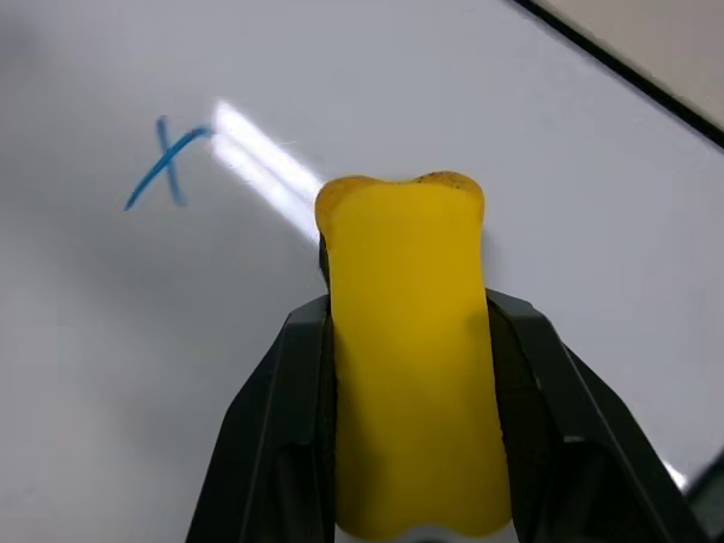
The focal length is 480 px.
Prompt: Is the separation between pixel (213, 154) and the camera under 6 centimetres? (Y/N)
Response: N

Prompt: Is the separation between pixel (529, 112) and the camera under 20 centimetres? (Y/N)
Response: Y

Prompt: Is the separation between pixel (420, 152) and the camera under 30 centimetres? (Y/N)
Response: Y

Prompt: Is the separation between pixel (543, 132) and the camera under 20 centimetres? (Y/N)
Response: Y

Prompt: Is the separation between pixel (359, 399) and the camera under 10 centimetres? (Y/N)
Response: Y

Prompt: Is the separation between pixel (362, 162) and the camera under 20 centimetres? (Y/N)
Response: Y

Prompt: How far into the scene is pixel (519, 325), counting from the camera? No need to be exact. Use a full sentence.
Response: The distance from the camera to pixel (519, 325) comes out to 8 centimetres.

